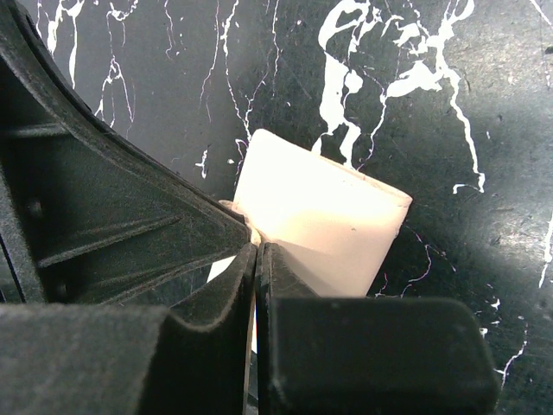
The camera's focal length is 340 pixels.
Looking through the camera, pixel x=15, y=302 is about 102 mm away.
Pixel x=281, y=145 has a depth from the camera of 147 mm.
From the camera, pixel x=323, y=91 is more distant than pixel x=92, y=191 by 32 mm.
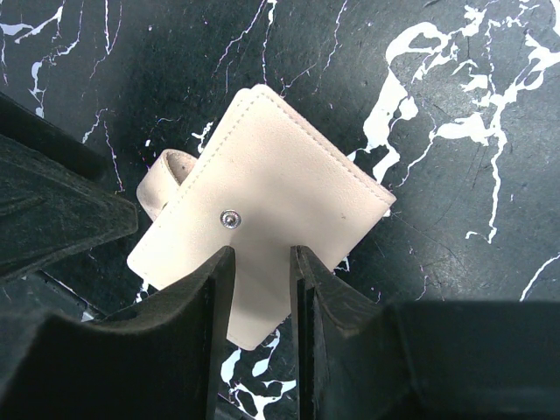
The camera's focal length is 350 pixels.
Looking through the camera, pixel x=43, y=381 is about 31 mm away.
Pixel x=326, y=290 has a depth from the camera of 92 mm.
From the camera, pixel x=76, y=41 is more distant than pixel x=211, y=154 by 29 mm.
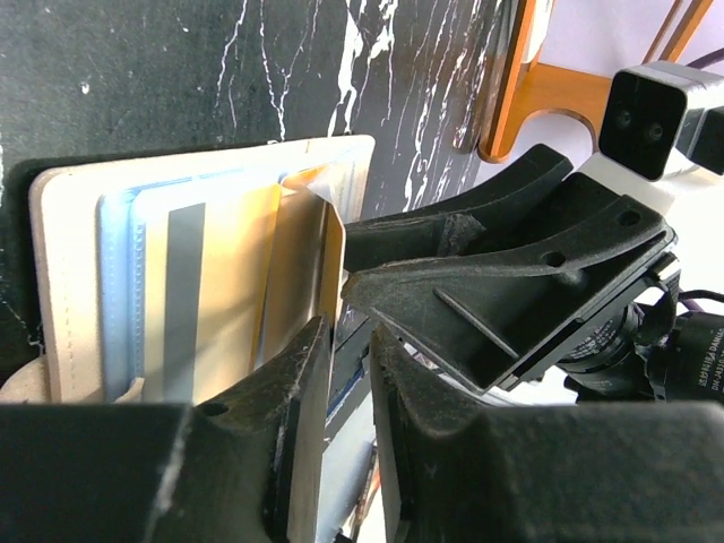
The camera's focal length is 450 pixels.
Looking through the camera, pixel x=488, y=487 is about 30 mm away.
Pixel x=445, y=285 has a depth from the camera of 171 mm.
From the camera, pixel x=369, y=485 is more distant than pixel x=285, y=184 by 601 mm.
